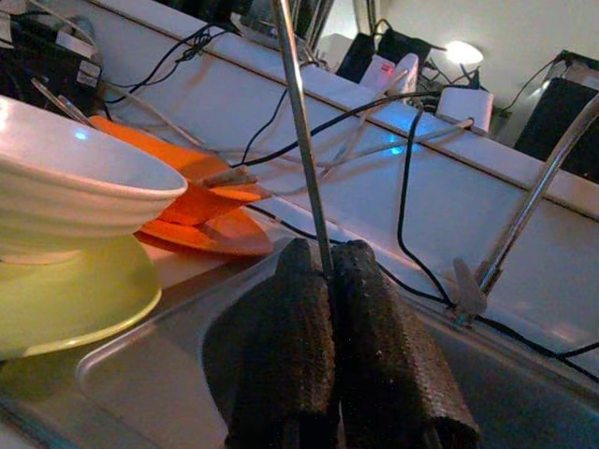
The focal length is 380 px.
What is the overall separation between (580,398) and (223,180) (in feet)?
1.609

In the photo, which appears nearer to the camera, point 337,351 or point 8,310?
point 337,351

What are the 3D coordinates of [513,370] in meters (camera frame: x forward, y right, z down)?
(0.459, 0.266, 0.186)

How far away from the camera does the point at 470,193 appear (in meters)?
0.539

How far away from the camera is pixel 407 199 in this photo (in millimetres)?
561

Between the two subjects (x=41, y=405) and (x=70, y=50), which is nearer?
(x=41, y=405)

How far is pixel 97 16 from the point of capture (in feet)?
2.195

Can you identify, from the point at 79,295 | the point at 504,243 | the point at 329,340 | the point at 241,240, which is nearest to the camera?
the point at 329,340

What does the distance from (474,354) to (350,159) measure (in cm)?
31.9

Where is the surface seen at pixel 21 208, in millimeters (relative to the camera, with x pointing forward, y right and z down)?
(161, -120, -5)

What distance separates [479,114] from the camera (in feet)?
1.624

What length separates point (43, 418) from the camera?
0.138 metres

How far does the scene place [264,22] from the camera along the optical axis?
53.3cm

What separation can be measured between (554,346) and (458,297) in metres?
0.153

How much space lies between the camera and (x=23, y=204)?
159 millimetres

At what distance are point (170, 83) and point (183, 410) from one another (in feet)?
1.938

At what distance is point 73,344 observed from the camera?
6.00 inches

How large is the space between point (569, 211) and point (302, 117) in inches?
22.40

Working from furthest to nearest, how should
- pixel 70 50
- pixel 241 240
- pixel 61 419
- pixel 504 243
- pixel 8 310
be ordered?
pixel 70 50 → pixel 504 243 → pixel 241 240 → pixel 8 310 → pixel 61 419

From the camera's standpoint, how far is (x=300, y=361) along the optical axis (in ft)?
0.192

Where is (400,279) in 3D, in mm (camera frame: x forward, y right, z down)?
(557, 151, 88)

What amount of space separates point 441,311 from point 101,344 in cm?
45.8

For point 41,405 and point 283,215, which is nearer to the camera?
point 41,405
